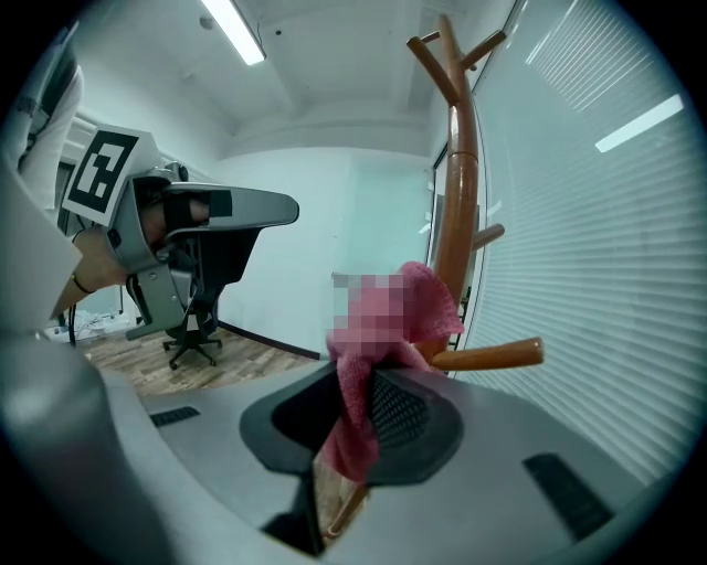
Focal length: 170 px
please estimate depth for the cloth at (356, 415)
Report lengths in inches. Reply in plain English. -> The estimated depth of the cloth at (356, 415) from the camera is 3.5 inches.
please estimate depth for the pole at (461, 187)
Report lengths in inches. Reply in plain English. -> The estimated depth of the pole at (461, 187) from the camera is 5.0 inches.
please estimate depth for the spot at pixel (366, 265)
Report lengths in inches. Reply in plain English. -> The estimated depth of the spot at pixel (366, 265) from the camera is 57.4 inches.
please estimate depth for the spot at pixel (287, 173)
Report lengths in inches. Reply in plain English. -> The estimated depth of the spot at pixel (287, 173) from the camera is 59.2 inches.
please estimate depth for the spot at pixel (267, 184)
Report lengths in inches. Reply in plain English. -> The estimated depth of the spot at pixel (267, 184) from the camera is 60.6 inches.
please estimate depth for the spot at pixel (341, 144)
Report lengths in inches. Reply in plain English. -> The estimated depth of the spot at pixel (341, 144) from the camera is 56.1 inches.
